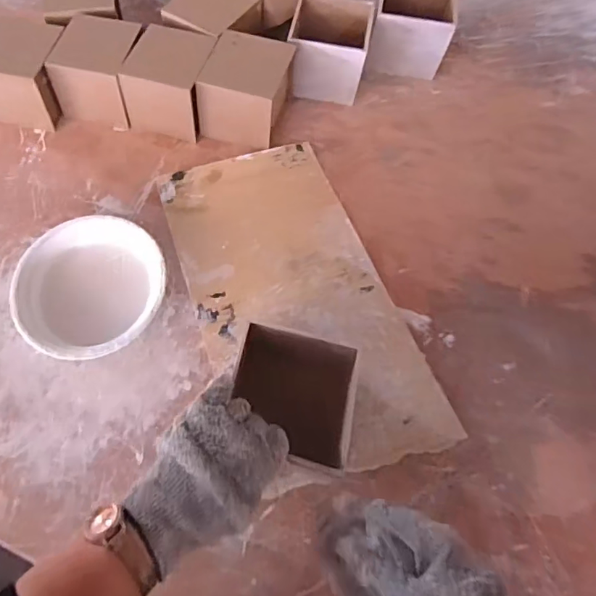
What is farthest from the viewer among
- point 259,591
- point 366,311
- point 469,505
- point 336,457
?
point 366,311

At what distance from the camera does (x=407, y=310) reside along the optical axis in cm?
63.5

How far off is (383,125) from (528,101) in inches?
9.80

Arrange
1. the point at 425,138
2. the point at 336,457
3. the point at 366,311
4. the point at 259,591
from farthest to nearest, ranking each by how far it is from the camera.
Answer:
1. the point at 425,138
2. the point at 366,311
3. the point at 259,591
4. the point at 336,457

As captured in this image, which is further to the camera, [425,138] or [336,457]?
[425,138]

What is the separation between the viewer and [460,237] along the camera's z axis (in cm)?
68.1

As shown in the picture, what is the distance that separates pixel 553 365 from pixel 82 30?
737 millimetres

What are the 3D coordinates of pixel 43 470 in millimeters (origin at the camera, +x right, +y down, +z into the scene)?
(-266, 175, 521)

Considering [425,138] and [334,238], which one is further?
[425,138]

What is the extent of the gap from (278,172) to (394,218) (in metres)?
0.17

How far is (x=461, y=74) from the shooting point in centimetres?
79.1

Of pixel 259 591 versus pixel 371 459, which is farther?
pixel 371 459

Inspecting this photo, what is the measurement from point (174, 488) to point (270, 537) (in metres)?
0.18

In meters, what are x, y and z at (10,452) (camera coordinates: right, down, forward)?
(-0.304, 0.161, 0.521)

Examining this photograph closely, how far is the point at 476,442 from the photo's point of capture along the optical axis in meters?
0.58

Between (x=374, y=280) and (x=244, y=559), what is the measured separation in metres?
0.33

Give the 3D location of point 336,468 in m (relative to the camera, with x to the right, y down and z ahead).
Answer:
(0.027, 0.135, 0.458)

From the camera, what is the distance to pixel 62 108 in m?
0.67

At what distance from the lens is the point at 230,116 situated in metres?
0.65

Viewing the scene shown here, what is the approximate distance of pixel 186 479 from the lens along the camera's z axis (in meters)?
0.39

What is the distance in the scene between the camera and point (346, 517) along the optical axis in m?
0.41

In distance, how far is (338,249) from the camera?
25.73 inches

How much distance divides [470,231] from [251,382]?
381mm
